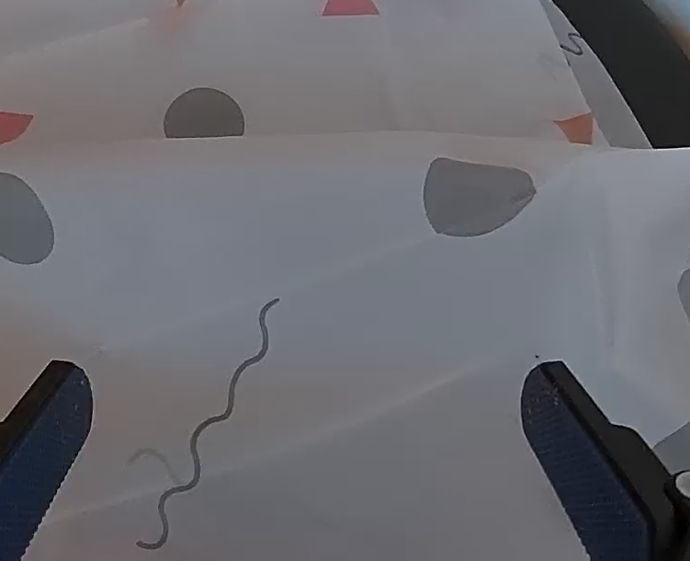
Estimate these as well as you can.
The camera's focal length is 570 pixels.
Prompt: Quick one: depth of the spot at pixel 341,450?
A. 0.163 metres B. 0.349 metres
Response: A.

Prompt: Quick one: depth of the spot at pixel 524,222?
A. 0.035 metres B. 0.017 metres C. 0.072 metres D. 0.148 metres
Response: D.

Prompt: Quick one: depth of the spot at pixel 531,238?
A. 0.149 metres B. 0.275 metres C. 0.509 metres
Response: A.

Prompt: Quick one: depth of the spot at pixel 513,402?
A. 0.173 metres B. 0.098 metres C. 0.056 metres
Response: A.

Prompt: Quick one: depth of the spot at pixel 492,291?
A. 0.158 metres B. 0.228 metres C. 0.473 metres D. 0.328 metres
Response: A.

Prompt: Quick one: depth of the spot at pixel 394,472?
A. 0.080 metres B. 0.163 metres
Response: B.

